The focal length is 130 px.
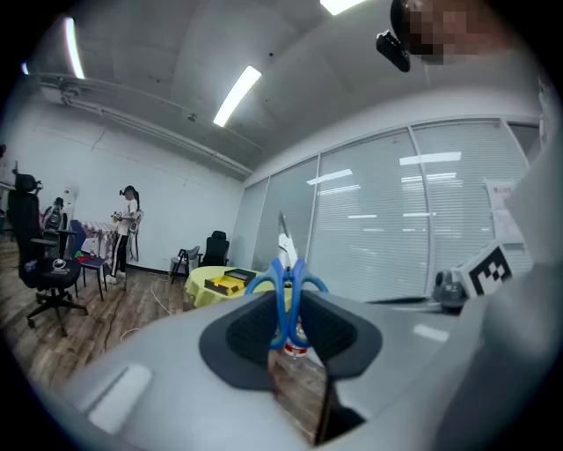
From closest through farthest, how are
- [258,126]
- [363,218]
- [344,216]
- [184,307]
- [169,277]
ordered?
1. [363,218]
2. [344,216]
3. [184,307]
4. [169,277]
5. [258,126]

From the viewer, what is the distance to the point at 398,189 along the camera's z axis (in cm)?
88.3

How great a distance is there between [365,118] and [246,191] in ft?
8.882

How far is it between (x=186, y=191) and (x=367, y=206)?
10.862 ft

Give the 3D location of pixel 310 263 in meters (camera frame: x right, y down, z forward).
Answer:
(0.283, 0.405, 1.342)

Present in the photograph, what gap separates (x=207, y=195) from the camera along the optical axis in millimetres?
2829

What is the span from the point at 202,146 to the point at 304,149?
6.768 feet

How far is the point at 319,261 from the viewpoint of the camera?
1279mm

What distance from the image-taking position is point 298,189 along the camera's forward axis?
177.6 centimetres

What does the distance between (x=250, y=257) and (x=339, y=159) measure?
1.989m

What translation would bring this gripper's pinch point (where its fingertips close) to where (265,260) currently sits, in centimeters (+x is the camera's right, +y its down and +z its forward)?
(-28.6, 46.8, 180.8)

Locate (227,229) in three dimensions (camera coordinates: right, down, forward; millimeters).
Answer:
(-1389, 105, 3107)

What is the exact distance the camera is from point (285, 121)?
8.051 feet

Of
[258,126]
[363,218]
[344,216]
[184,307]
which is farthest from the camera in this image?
[258,126]

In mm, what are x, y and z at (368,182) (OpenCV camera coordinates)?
(794, -401, 1099)

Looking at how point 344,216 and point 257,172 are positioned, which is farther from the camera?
point 257,172

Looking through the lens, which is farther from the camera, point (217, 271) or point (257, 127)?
point (257, 127)

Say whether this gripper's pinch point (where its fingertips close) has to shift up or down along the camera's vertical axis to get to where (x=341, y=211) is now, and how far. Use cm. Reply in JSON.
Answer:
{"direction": "up", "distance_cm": 18.5}

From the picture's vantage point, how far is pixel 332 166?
1.442m

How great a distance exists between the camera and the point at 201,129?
94.96 inches

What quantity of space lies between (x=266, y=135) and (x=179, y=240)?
10.358ft

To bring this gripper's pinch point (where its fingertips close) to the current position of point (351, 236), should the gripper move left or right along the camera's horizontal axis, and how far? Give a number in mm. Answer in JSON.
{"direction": "right", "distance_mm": 596}

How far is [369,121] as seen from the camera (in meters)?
1.166

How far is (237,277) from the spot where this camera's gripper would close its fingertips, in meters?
1.031

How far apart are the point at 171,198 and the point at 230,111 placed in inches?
83.56

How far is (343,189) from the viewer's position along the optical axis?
50.44 inches
